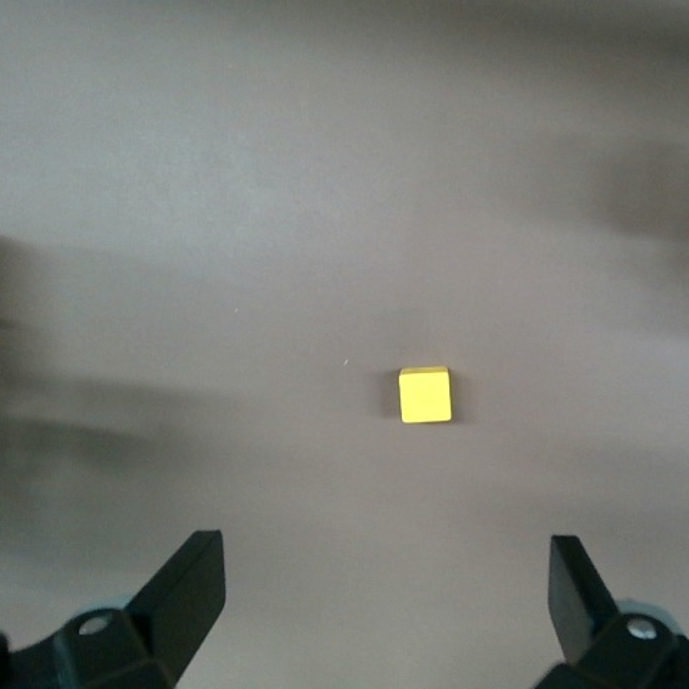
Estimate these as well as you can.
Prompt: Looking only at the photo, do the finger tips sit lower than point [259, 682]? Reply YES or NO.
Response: NO

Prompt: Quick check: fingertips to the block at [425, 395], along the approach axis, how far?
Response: 0.393 meters

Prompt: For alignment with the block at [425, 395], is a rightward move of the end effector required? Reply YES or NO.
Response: YES

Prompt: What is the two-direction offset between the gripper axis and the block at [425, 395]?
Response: right by 0.012 meters, down by 0.035 meters

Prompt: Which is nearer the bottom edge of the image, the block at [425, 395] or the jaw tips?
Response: the jaw tips

